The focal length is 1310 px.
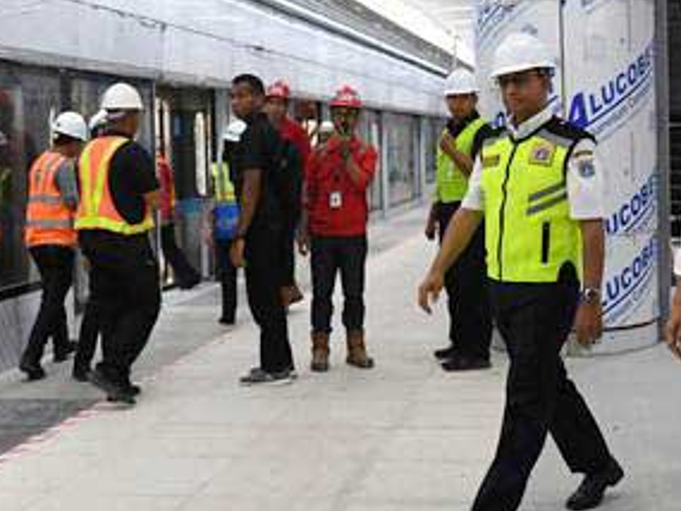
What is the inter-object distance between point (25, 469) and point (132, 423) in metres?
0.92

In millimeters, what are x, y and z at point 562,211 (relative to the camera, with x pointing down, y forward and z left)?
(-149, 4361, -748)

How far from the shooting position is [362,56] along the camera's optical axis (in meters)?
21.5

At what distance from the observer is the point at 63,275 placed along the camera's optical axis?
8.15 meters

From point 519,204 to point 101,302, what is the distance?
11.9 feet

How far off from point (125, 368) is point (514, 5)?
10.5ft

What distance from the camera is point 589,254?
4.33m

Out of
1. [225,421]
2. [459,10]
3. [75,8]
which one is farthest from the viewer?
[459,10]

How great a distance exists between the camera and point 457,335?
26.5ft

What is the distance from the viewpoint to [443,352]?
26.8 ft

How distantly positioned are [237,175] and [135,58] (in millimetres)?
3389

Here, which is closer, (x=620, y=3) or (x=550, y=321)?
(x=550, y=321)

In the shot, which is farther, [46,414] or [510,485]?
[46,414]

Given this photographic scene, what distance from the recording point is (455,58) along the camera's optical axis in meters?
26.5

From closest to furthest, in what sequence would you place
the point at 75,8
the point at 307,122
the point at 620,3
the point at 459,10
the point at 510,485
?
the point at 510,485 < the point at 620,3 < the point at 75,8 < the point at 307,122 < the point at 459,10

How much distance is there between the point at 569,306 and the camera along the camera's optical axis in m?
4.39

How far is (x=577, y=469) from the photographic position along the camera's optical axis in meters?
4.83

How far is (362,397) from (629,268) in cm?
207

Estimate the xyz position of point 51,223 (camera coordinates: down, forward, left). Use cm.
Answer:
(-19, 795, 170)

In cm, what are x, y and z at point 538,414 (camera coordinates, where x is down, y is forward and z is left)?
(53, 433, -66)

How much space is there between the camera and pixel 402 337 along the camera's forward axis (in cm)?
926

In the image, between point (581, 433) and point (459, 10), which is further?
point (459, 10)

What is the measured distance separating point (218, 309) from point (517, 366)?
7187mm
